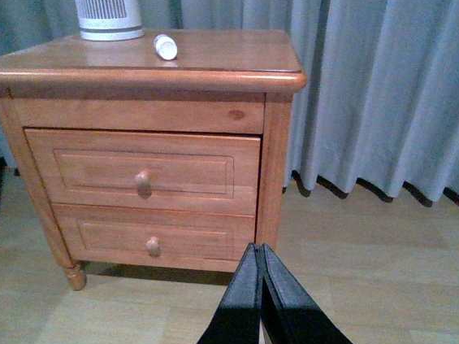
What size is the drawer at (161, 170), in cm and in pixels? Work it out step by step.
Physical size ≈ 37.3 cm
Endpoints: (35, 162), (257, 176)
Apparent size = √((257 - 35)² + (176 - 162)²) = 222 px
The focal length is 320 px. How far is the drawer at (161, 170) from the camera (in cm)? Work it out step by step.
Depth = focal length × physical size / apparent size = 320 × 37.3 / 222 = 53.8 cm
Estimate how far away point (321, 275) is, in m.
0.787
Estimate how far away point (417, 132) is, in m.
0.912
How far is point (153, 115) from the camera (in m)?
0.476
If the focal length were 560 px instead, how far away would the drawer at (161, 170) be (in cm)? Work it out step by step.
Depth = focal length × physical size / apparent size = 560 × 37.3 / 222 = 94.1 cm
